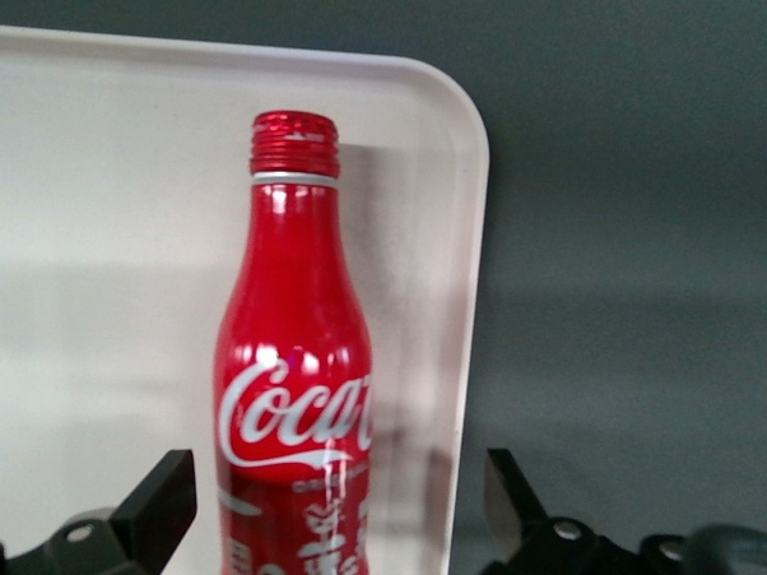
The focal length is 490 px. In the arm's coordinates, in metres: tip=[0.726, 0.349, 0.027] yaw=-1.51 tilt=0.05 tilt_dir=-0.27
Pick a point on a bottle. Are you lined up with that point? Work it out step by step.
Bottle: at (292, 352)
Spot straight below the gripper: (334, 458)
Offset right in the image ≈ -0.010 m
Offset up in the image ≈ 0.038 m
Image right, in the arm's axes = (cos(yaw), sin(yaw)) = (cos(-1.51), sin(-1.51)) = (0.061, -0.998)
Image up, in the arm's axes = (-sin(yaw), cos(yaw)) = (0.998, 0.061)
Move = offset right * image right + offset up * image up = -0.010 * (0.061, -0.998) + 0.038 * (0.998, 0.061) = (0.037, 0.012) m
Goal = tip + move = (0.726, 0.349) + (0.037, 0.012) = (0.763, 0.361) m
Length of the move = sqrt(0.037^2 + 0.012^2) = 0.039 m
Lined up (within 0.02 m)? 0.039 >= 0.02, so no
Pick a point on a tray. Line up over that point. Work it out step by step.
Tray: at (100, 148)
Spot straight below the gripper: (334, 458)
Offset right in the image ≈ -0.089 m
Offset up in the image ≈ 0.107 m
Image right, in the arm's axes = (cos(yaw), sin(yaw)) = (cos(-1.51), sin(-1.51)) = (0.061, -0.998)
Image up, in the arm's axes = (-sin(yaw), cos(yaw)) = (0.998, 0.061)
Move = offset right * image right + offset up * image up = -0.089 * (0.061, -0.998) + 0.107 * (0.998, 0.061) = (0.101, 0.095) m
Goal = tip + move = (0.726, 0.349) + (0.101, 0.095) = (0.827, 0.444) m
Length of the move = sqrt(0.101^2 + 0.095^2) = 0.139 m
Lined up already (within 0.02 m)? 0.139 >= 0.02, so no
